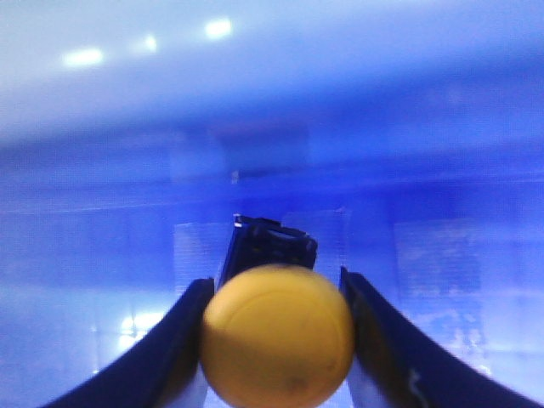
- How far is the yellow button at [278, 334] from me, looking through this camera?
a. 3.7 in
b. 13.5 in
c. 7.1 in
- a
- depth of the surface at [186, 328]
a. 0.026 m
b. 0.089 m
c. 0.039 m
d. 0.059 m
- b
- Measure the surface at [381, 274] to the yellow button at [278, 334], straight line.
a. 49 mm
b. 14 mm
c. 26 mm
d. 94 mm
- d
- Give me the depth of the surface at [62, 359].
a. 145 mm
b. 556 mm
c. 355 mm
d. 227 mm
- d
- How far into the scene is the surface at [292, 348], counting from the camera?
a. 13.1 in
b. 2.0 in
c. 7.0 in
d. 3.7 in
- d
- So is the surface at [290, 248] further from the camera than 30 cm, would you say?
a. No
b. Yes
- a
